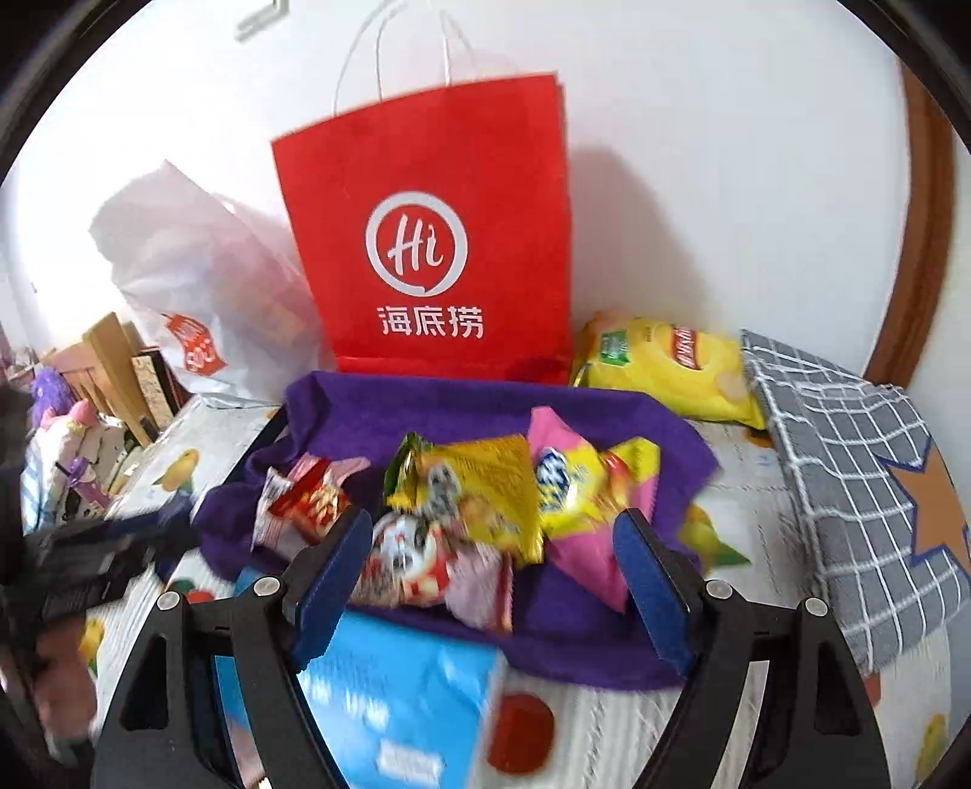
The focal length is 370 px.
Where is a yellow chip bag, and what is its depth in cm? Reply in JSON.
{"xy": [477, 488], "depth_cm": 17.3}
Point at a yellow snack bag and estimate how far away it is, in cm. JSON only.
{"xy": [689, 371], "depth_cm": 30.1}
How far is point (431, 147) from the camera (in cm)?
19.9
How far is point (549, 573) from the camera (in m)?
0.211
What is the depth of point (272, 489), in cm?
24.1
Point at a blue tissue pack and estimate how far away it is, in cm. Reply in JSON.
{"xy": [402, 702], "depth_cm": 11.7}
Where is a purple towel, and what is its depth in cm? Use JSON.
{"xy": [601, 633], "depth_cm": 17.9}
